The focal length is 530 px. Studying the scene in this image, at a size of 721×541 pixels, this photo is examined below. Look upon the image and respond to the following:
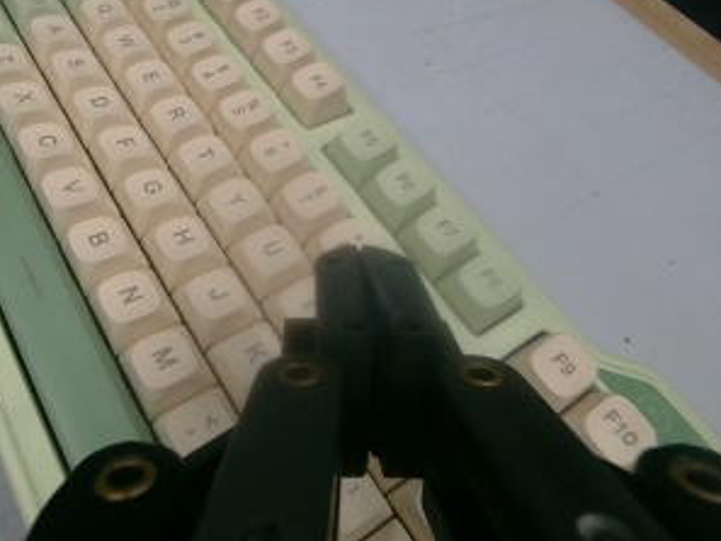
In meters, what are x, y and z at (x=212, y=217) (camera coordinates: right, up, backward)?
(-0.042, 0.015, -0.145)

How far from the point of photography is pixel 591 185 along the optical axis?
243 millimetres

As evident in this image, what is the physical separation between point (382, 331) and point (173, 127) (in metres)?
0.107

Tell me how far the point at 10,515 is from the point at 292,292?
86 millimetres

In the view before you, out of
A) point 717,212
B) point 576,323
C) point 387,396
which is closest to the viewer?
point 387,396

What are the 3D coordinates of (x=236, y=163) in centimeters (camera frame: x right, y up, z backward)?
(-3.7, 3.2, -15.4)

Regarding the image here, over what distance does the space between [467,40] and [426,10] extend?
29mm

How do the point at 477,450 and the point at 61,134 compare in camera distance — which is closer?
the point at 477,450

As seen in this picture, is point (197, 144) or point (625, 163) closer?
point (197, 144)

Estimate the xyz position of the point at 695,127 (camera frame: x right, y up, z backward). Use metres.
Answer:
(0.175, 0.075, -0.292)

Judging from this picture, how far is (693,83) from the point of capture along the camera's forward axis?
0.317 m

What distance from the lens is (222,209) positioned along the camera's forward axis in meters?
0.144

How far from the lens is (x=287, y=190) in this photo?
15.0cm

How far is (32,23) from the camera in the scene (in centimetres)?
16.5

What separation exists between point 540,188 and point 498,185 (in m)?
0.020

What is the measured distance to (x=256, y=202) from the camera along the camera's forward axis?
0.147 m

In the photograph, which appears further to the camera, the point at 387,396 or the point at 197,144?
the point at 197,144

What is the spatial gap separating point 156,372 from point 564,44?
289mm

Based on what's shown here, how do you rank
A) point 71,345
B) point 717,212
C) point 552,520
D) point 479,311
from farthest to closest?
point 717,212 → point 479,311 → point 71,345 → point 552,520

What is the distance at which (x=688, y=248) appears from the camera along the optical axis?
236 mm

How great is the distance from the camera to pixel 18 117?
145 mm

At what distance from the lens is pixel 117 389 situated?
11.5 centimetres

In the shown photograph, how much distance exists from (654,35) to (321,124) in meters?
0.269
